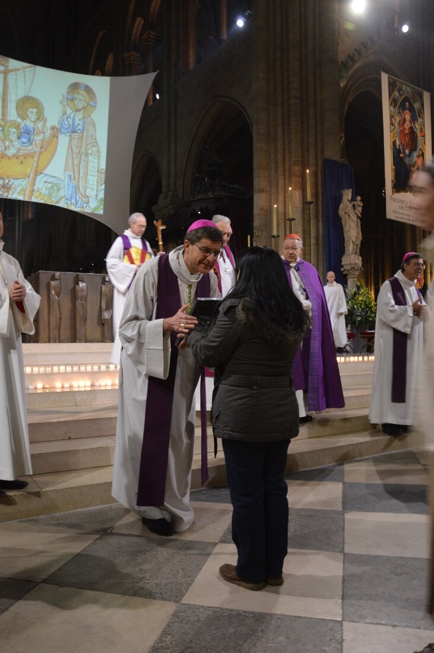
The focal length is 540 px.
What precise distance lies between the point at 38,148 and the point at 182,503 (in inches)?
315

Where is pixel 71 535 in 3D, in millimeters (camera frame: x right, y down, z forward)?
(-796, 1145, 2959)

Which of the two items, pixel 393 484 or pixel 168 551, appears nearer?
pixel 168 551

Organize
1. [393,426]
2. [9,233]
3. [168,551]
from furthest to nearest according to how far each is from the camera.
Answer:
[9,233] > [393,426] > [168,551]

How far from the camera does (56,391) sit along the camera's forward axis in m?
5.37

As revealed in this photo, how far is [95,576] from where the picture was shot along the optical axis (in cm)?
244

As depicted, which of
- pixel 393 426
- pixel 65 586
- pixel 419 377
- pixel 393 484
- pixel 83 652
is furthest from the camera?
pixel 393 426

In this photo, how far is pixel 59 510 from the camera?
11.0 feet

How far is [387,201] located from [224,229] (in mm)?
7850

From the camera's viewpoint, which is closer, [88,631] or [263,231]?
[88,631]

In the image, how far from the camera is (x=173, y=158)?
19.6 meters

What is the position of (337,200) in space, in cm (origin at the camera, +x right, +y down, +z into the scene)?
(315, -328, 1412)

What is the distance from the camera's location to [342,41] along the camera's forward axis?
15.2 meters

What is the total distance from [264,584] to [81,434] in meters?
2.36

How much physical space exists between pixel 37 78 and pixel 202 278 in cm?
789

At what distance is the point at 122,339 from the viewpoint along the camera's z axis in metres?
3.12

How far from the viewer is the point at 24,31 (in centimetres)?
2717

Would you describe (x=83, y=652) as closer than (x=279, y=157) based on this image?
Yes

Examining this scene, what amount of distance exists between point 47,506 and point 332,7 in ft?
48.7

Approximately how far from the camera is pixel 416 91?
12945 mm

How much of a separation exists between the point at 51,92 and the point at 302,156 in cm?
673

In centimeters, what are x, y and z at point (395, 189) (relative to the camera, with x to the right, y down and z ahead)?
(393, -303, 1191)

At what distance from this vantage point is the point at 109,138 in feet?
32.8
